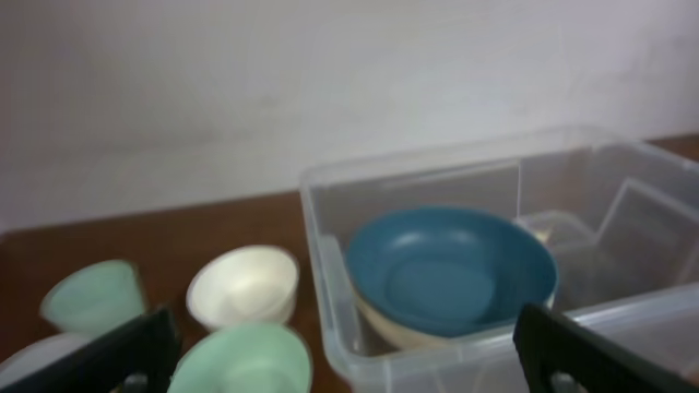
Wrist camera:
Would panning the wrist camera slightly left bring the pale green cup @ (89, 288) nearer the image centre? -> yes
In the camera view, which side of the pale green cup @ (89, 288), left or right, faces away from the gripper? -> left
